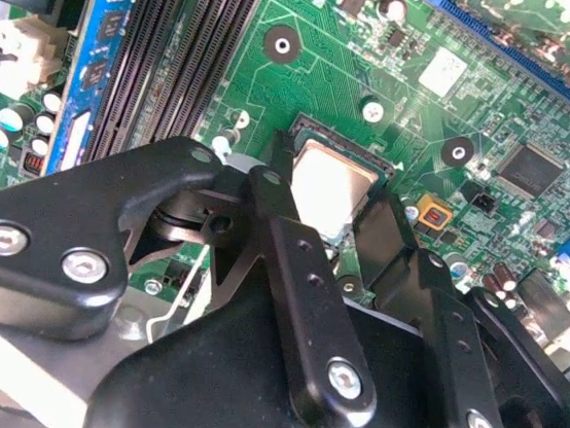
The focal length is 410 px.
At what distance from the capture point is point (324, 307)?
0.076 m

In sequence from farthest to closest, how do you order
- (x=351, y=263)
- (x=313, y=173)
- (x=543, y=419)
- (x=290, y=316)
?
(x=351, y=263) → (x=313, y=173) → (x=543, y=419) → (x=290, y=316)

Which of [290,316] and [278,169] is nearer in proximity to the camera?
[290,316]

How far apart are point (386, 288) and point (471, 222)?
0.063 metres

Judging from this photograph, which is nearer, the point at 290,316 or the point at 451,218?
the point at 290,316

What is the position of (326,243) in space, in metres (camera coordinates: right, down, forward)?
(0.017, 0.012, 0.168)

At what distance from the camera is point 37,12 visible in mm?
106

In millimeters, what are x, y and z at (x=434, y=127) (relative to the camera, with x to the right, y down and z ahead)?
(54, -32, 145)

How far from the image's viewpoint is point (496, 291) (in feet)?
0.558

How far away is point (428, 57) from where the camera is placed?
0.133m

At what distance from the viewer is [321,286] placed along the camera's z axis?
8.0 centimetres

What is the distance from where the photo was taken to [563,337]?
0.496 ft

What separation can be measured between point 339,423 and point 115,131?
0.124m

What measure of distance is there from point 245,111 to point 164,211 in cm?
5.5

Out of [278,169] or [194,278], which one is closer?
[278,169]

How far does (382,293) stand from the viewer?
127 mm

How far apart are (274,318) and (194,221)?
4.3cm

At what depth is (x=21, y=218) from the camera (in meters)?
0.067

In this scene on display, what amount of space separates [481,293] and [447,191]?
0.048 meters

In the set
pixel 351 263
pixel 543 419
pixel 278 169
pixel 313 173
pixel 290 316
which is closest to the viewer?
pixel 290 316

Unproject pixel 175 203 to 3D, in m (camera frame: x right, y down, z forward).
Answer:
(-0.028, -0.003, 0.104)

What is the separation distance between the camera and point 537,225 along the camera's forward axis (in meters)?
0.164

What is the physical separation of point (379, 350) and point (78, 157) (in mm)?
118
